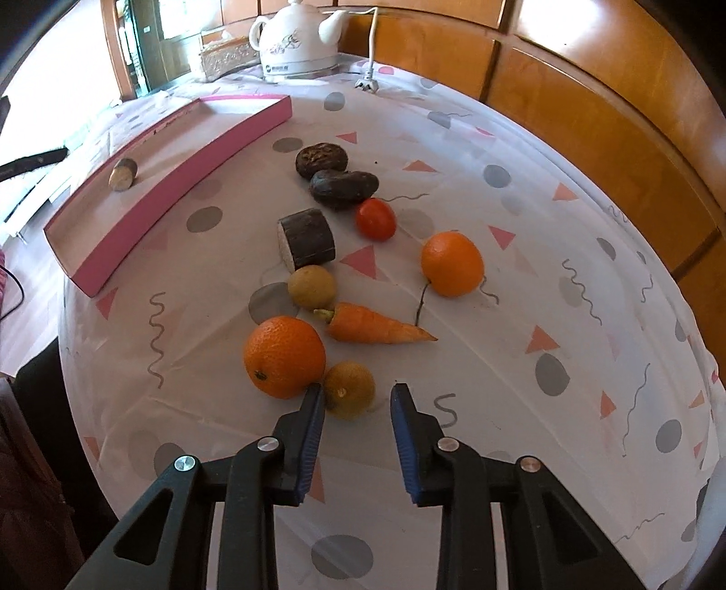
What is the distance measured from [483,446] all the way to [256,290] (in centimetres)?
16.5

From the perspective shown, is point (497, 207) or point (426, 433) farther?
point (497, 207)

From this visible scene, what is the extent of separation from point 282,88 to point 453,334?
0.414 m

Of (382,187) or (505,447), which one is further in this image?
(382,187)

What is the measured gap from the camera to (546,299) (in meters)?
0.183

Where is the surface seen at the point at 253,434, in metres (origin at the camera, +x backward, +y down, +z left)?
(-0.127, 0.060, 0.053)

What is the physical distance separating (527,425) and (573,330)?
9.3 centimetres

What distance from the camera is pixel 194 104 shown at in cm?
27.7

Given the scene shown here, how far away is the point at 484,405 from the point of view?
145mm

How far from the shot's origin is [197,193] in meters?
0.204

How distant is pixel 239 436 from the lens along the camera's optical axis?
0.126 m

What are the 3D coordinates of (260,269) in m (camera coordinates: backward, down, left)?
(-0.173, -0.031, 0.063)

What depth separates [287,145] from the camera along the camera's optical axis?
240mm

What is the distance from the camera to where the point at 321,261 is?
0.164 metres

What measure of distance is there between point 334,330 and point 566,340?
0.173 meters

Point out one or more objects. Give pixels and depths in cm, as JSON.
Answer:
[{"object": "tomato", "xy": [375, 219], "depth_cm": 17.6}, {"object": "carrot", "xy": [377, 325], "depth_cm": 14.9}, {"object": "small yellow-brown fruit", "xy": [350, 393], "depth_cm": 12.2}]

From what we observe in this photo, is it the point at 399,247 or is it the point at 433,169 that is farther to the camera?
the point at 433,169

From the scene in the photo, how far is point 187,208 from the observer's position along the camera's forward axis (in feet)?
0.640
